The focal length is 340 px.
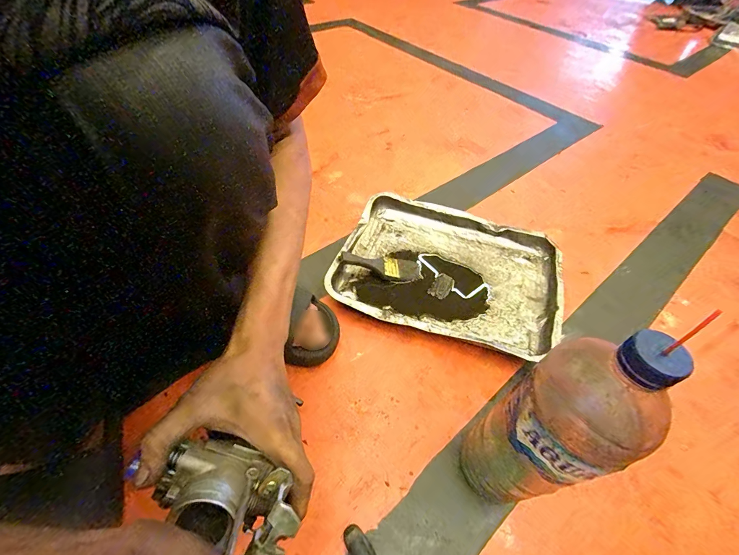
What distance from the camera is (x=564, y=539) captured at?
395 mm

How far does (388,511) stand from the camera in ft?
1.319

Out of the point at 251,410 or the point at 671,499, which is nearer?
the point at 251,410

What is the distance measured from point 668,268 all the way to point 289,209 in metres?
0.767

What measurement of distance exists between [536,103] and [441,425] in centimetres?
114.9

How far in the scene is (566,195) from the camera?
2.702ft

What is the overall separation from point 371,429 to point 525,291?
14.40 inches

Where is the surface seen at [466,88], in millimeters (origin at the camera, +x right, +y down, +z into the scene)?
(333, -646, 1150)

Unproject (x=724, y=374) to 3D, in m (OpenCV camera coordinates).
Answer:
(0.565, 0.154, 0.534)

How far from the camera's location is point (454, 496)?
1.356ft

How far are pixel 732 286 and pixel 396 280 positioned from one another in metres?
0.647

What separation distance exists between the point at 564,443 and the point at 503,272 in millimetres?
441

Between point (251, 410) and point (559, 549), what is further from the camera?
point (559, 549)

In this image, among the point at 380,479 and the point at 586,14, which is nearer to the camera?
the point at 380,479

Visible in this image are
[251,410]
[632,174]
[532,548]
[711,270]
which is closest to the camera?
[251,410]

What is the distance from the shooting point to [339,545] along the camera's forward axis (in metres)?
0.378

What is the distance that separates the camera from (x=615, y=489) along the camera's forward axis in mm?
431

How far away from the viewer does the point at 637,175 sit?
88.4 cm

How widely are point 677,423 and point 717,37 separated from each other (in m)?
2.327

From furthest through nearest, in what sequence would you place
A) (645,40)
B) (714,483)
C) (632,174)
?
1. (645,40)
2. (632,174)
3. (714,483)

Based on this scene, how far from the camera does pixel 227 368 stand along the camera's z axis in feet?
0.880

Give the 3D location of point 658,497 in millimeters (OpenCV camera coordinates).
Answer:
(366, 278, 425)

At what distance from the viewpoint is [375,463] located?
17.16 inches
